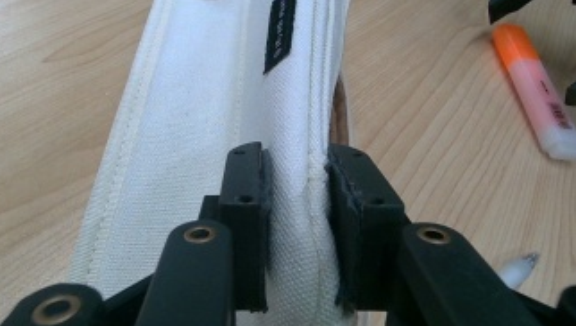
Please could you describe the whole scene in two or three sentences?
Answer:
A black two-jawed gripper is closed around the edge of a white woven fabric item that has a small black label. The item is on a light wood-grain surface. To the right lies a pink and white tube-shaped object with an orange end, and a pale pointed tip is partly visible near the gripper.
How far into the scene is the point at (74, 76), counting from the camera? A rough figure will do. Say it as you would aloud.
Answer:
Twenty centimetres.
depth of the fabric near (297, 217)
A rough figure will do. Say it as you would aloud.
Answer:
Ten centimetres.
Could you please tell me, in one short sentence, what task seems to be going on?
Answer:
A gripper seems to be grasping the edge of a fabric item.
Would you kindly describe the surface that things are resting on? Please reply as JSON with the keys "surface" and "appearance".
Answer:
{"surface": "tabletop", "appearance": "light wood grain"}
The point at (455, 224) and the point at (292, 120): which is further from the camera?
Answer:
The point at (455, 224).
